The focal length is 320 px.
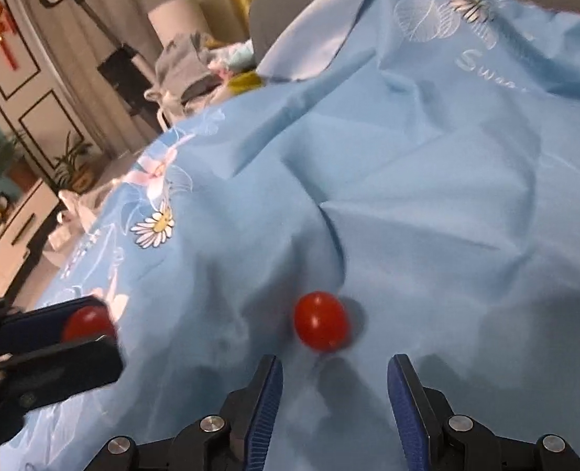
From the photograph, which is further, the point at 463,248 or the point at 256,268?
the point at 256,268

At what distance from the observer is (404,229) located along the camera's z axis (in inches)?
5.00

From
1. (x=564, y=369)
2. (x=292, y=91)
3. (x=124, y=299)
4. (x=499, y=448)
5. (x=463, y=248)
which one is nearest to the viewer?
(x=499, y=448)

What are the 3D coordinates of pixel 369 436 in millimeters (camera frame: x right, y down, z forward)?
(25, 65, 89)

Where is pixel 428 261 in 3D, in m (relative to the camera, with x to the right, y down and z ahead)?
(0.055, 0.010, 0.120)

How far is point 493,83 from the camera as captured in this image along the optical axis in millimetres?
232

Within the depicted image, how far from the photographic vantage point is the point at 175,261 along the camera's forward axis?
0.619ft

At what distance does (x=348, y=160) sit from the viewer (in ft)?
0.653

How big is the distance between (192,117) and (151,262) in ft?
0.848

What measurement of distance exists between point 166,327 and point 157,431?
5.3 centimetres

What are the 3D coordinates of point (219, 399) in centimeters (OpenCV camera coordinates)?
(-3.0, 6.5, 11.6)

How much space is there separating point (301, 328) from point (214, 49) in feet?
1.968

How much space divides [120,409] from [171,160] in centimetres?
21.1

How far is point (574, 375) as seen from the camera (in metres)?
0.068

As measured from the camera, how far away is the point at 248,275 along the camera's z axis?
0.471 feet

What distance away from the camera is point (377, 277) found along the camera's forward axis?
0.449ft

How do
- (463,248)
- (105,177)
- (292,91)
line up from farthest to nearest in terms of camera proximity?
(105,177), (292,91), (463,248)

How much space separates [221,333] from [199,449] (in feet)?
0.237

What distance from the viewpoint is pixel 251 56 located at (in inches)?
18.49

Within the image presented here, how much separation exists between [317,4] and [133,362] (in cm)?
39.5

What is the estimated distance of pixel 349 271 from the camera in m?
0.146

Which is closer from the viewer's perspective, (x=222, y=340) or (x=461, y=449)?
(x=461, y=449)
